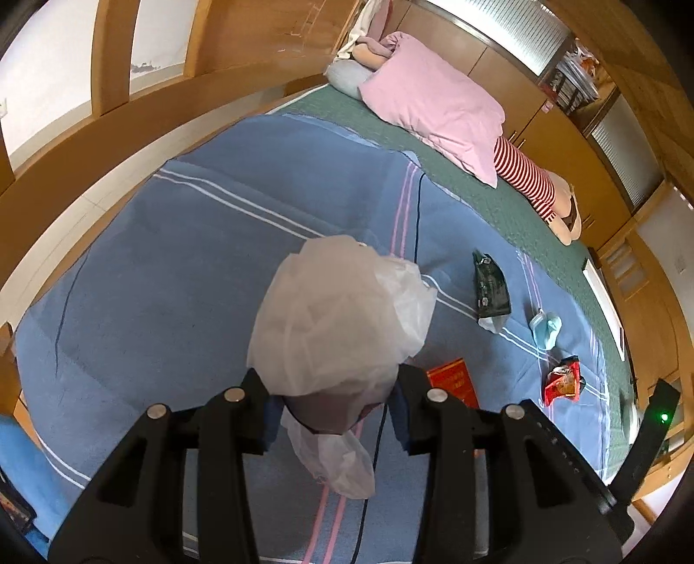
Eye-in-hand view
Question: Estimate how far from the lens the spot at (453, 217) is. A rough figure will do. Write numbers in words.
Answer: Forty-four centimetres

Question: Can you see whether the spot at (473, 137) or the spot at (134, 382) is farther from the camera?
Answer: The spot at (473, 137)

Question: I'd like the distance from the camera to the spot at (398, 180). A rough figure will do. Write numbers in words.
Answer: Forty-two centimetres

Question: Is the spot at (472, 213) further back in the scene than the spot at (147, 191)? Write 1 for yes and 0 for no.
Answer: 1

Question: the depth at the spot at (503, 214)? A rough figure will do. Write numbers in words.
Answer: Sixty centimetres

